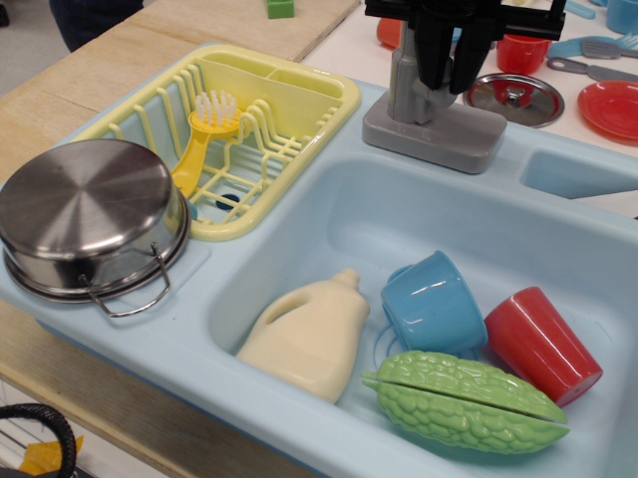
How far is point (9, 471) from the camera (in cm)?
25.9
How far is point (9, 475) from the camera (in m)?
0.258
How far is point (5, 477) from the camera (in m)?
0.258
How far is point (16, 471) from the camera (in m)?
0.259
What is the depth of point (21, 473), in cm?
25.9
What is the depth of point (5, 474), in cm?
25.8
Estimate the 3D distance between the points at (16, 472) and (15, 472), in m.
0.000
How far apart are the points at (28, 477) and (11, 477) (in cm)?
0.7
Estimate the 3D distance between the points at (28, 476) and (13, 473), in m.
0.007
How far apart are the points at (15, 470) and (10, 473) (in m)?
0.002
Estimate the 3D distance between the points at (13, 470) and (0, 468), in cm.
0.6
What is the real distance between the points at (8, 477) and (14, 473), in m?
0.003
